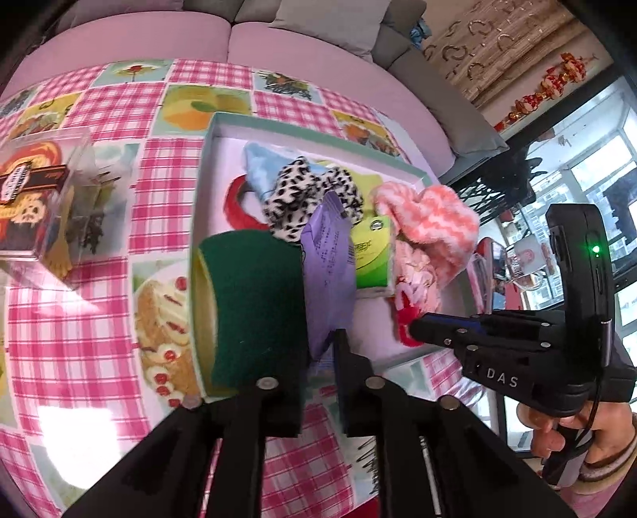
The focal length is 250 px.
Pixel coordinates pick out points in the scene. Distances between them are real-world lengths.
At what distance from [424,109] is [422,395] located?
3.078ft

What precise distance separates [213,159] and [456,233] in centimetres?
22.9

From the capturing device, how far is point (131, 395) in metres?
0.11

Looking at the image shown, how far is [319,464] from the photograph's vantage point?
0.14 m

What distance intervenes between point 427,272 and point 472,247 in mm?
51

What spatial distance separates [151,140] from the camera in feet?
0.55

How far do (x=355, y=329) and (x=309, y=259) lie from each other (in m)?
0.10

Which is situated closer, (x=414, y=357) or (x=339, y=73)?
(x=414, y=357)

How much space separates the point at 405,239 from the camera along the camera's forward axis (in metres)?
0.23

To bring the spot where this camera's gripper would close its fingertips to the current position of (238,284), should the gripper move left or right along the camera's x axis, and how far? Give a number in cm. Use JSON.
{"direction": "left", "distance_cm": 4.6}

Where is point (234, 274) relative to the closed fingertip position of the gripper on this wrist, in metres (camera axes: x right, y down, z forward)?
(-0.049, -0.034, 0.007)

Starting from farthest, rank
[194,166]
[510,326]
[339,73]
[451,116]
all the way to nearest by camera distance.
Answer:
[451,116], [339,73], [194,166], [510,326]

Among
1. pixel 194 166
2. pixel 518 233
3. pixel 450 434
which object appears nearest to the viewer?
pixel 450 434

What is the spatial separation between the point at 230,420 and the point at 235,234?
11.2 centimetres

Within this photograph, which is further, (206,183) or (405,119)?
(405,119)

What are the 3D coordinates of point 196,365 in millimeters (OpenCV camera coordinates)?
(-63, 48, 111)

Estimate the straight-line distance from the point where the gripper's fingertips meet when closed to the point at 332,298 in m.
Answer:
0.02

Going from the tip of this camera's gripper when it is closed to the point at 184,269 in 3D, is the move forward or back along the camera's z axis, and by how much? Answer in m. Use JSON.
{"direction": "forward", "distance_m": 0.024}

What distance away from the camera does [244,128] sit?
0.20m

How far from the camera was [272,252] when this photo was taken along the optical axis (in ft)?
0.50

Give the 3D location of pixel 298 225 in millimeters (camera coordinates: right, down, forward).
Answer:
(-12, -31, 152)

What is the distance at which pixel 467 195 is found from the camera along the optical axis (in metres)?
1.48

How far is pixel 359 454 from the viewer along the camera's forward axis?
0.16 metres

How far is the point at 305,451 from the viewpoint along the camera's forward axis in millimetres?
142

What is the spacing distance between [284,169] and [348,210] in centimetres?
6.4

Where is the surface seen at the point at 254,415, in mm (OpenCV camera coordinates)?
(-18, 41, 61)
